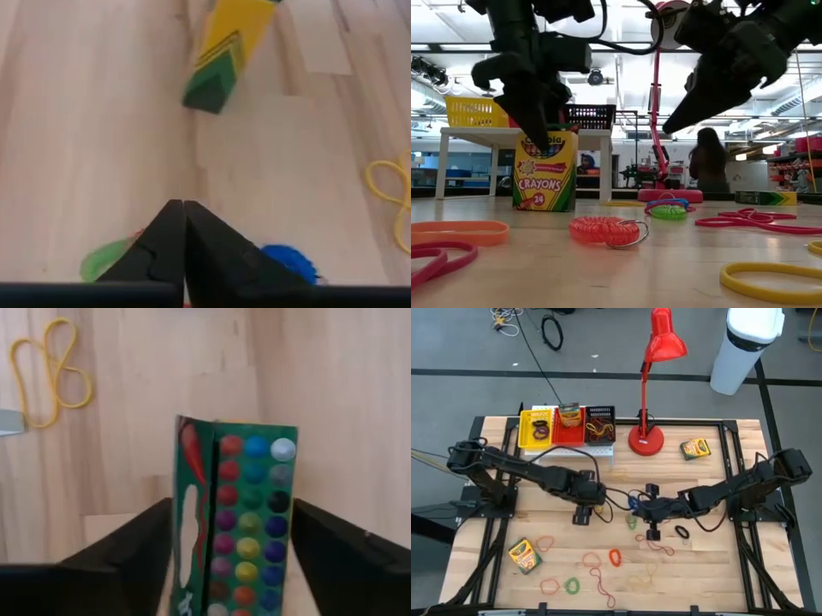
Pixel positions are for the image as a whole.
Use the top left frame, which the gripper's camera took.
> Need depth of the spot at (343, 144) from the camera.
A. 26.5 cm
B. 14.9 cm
A. 26.5 cm
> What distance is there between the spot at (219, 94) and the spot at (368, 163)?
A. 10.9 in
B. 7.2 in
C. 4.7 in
C. 4.7 in
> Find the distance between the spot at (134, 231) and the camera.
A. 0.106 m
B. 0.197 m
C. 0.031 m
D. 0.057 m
B. 0.197 m
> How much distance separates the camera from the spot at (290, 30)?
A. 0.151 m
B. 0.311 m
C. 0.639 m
B. 0.311 m
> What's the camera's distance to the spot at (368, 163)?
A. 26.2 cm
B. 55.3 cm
A. 26.2 cm
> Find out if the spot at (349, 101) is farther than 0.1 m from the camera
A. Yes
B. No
A. Yes
